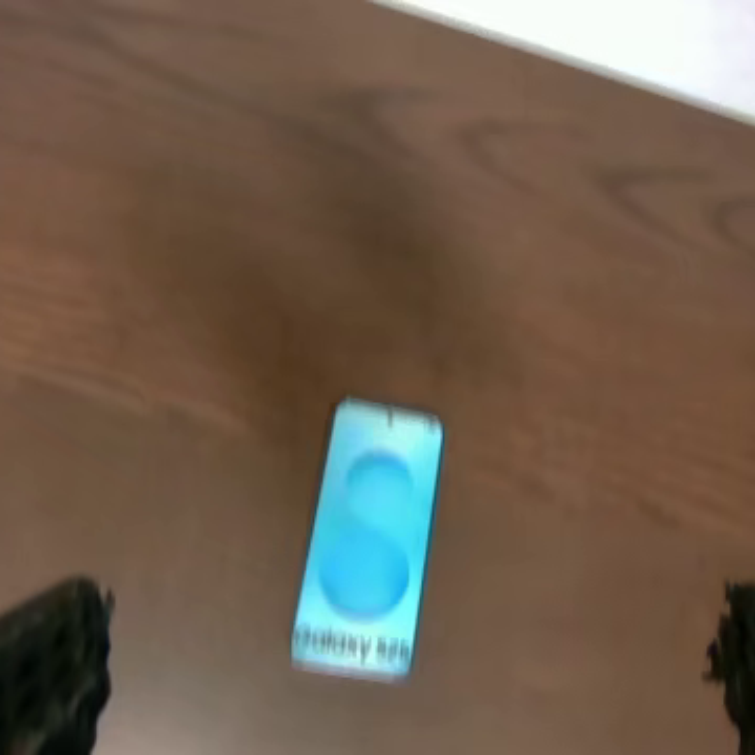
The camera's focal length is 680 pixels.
### Width across the small rectangular smartphone seen at (357, 611), please.
67 millimeters

### How big is the small rectangular smartphone seen at (357, 611) along its longest side?
154 millimeters

### At what distance from the camera does the small rectangular smartphone seen at (357, 611) appear?
381 millimeters

